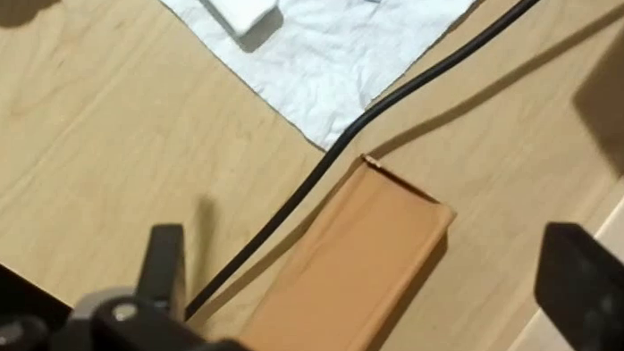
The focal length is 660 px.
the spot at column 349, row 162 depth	40.8 centimetres.
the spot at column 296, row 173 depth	40.6 centimetres.
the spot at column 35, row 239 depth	38.3 centimetres.
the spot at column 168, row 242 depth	14.2 centimetres.
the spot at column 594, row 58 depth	42.7 centimetres.
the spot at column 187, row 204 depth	39.6 centimetres.
